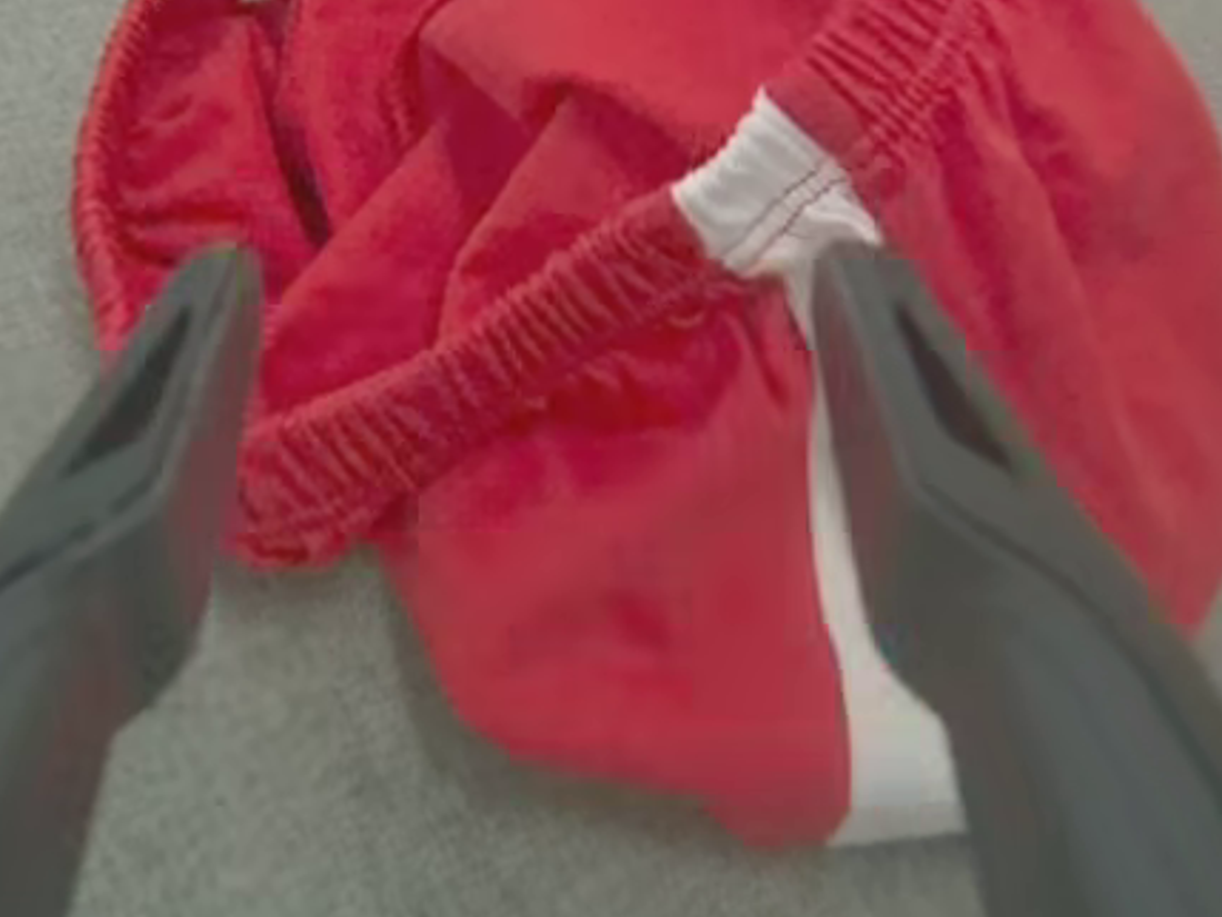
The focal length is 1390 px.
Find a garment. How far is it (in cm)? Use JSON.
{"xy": [656, 303], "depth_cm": 17.3}
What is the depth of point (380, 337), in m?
0.206
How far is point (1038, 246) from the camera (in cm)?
17.3
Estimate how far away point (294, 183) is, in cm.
24.1
